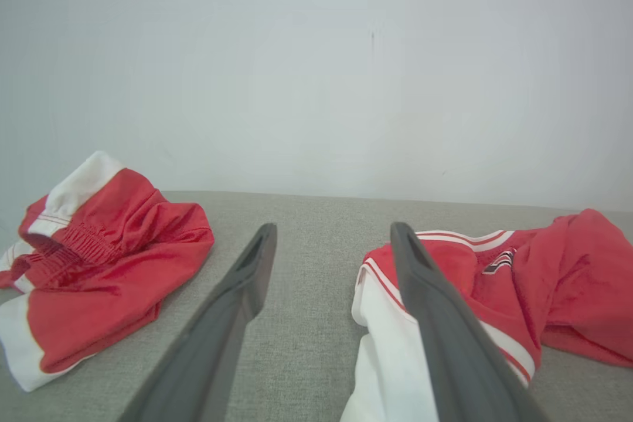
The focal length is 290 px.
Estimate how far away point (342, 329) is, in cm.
23.2
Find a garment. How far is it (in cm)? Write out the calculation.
Pixel: (112, 247)
Opposite edges: (34, 203), (137, 329)
Size in the image = √((137 − 34)² + (329 − 203)²) = 163 px
Physical size ≈ 12.8 cm
Distance from the camera = focal length × physical size ÷ size in the image = 290 × 12.8 ÷ 163 = 22.8 cm
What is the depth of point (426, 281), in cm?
8.1
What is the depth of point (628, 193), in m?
0.65
